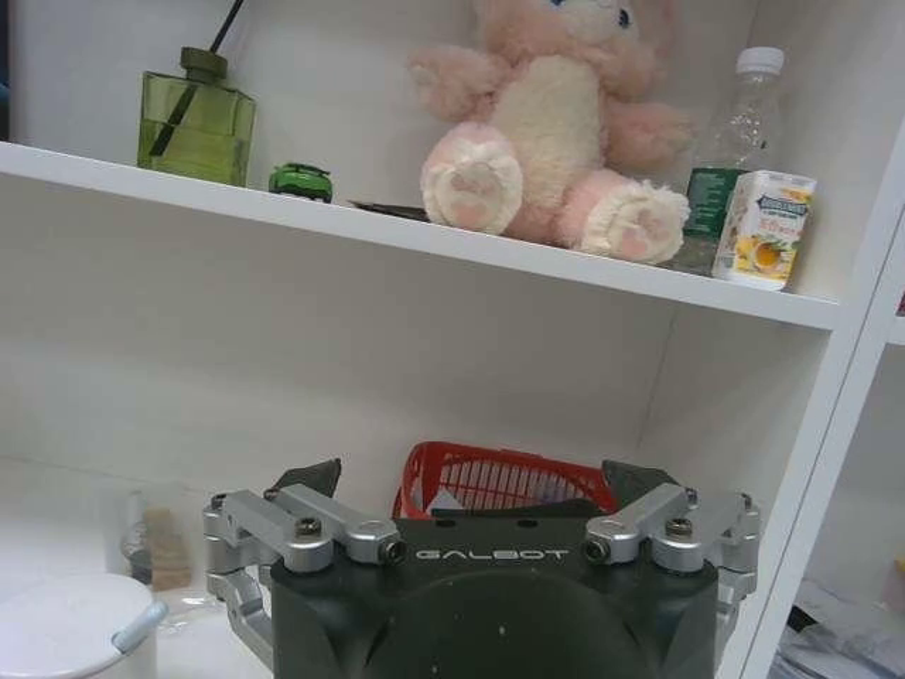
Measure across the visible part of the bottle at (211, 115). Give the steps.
Real size ≈ 9.8 cm
Edge pixels: (142, 106), (252, 121)
Size in pixels = √((252 - 142)² + (121 - 106)²) = 111 px
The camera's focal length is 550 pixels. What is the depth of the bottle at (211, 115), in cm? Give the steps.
Depth = focal length × real size / size in pixels = 550 × 9.8 / 111 = 48.6 cm
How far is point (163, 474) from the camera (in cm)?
62.5
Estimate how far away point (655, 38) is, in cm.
47.9
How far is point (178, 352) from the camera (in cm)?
59.7
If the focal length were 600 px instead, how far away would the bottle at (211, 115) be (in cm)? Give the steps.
Depth = focal length × real size / size in pixels = 600 × 9.8 / 111 = 53.0 cm
